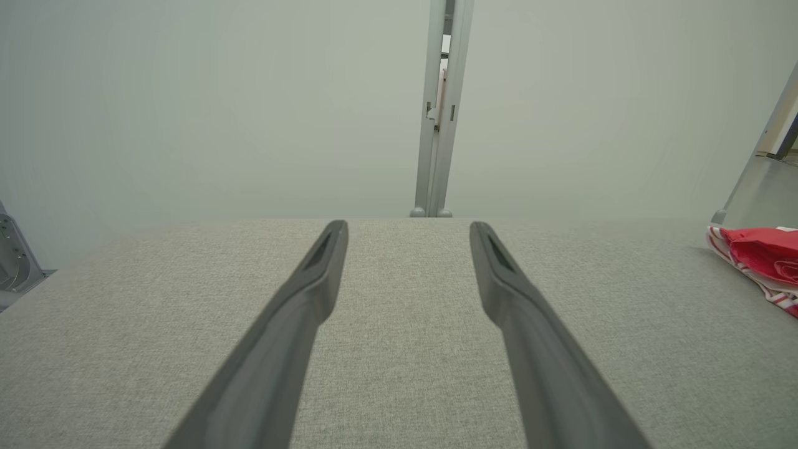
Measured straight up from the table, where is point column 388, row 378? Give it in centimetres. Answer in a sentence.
It's 0.0 cm up.
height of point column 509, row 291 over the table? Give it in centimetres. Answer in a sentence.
It's 16.3 cm up.
